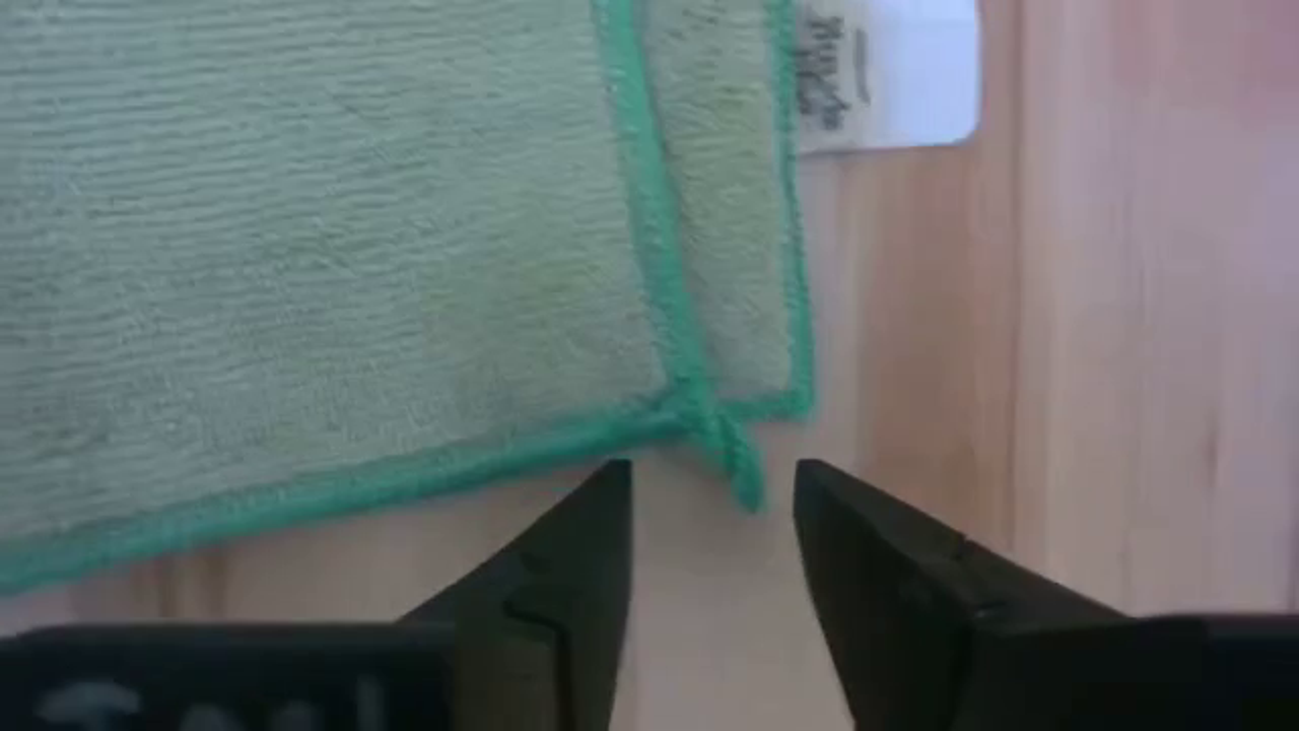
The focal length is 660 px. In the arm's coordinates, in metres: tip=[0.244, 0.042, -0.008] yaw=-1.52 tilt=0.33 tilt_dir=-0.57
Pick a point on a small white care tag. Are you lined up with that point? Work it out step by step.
Small white care tag: pixel (885, 51)
Spot straight below the gripper: (701, 468)
Error right in the image ≈ 0.036 m
Error up in the image ≈ 0.075 m
Image right, in the arm's axes = (cos(yaw), sin(yaw)) = (cos(-1.52), sin(-1.52)) = (0.051, -0.999)
Image up, in the arm's axes = (-sin(yaw), cos(yaw)) = (0.999, 0.051)
Move = error right × image right + error up × image up = 0.036 × (0.051, -0.999) + 0.075 × (0.999, 0.051) = (0.077, -0.032) m
Target = tip + move = (0.244, 0.042) + (0.077, -0.032) = (0.321, 0.010) m
Length of the move = √(0.077² + (-0.032)²) = 0.083 m
Lined up (within 0.02 m)? 0.083 ≥ 0.02, so no
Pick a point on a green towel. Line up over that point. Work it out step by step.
Green towel: pixel (402, 260)
Spot straight below the gripper: (701, 468)
Error right in the image ≈ -0.049 m
Error up in the image ≈ 0.037 m
Image right, in the arm's axes = (cos(yaw), sin(yaw)) = (cos(-1.52), sin(-1.52)) = (0.051, -0.999)
Image up, in the arm's axes = (-sin(yaw), cos(yaw)) = (0.999, 0.051)
Move = error right × image right + error up × image up = -0.049 × (0.051, -0.999) + 0.037 × (0.999, 0.051) = (0.034, 0.051) m
Target = tip + move = (0.244, 0.042) + (0.034, 0.051) = (0.278, 0.093) m
Length of the move = √(0.034² + 0.051²) = 0.061 m
Already lined up (within 0.02 m)? 0.061 ≥ 0.02, so no
